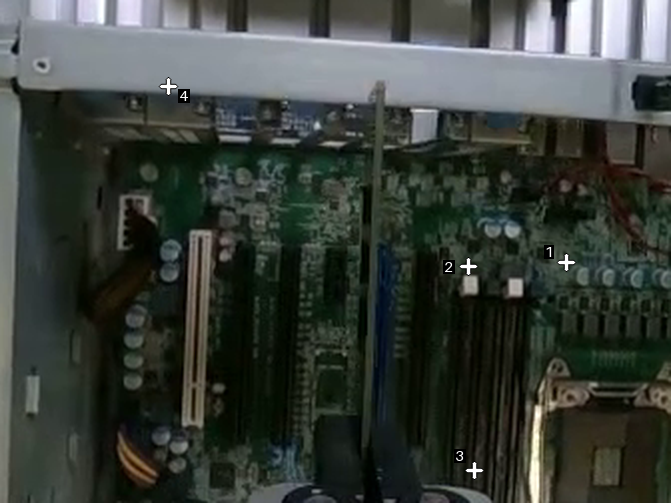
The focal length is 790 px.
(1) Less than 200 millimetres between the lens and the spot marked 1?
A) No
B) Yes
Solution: A
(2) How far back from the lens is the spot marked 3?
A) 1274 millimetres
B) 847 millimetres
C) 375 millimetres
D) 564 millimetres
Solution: C
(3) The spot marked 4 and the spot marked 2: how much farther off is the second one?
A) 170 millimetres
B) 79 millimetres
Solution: A
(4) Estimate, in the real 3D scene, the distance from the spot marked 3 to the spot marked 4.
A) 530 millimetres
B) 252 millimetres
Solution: B
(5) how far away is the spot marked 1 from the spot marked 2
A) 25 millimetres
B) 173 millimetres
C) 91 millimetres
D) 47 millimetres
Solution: D
